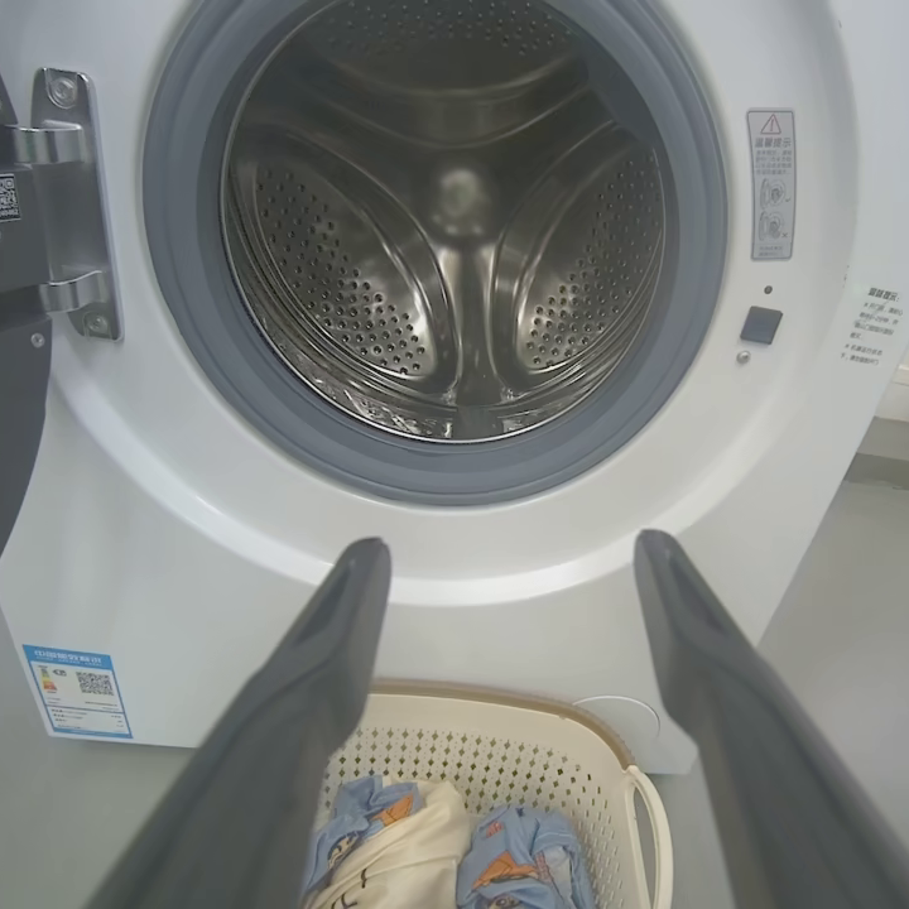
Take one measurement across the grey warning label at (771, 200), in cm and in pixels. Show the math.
Actual size ≈ 8.2 cm
Edge pixels: (771, 110), (771, 259)
Size in pixels = 259 - 110 = 149 px
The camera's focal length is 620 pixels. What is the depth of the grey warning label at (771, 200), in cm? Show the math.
Distance from the camera = focal length · actual size / size in pixels = 620 · 8.2 / 149 = 34.1 cm
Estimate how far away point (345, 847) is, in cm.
44.7
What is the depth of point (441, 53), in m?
0.571
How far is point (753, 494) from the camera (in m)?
0.447
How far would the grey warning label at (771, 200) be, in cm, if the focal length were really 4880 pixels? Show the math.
Distance from the camera = focal length · actual size / size in pixels = 4880 · 8.2 / 149 = 268.6 cm
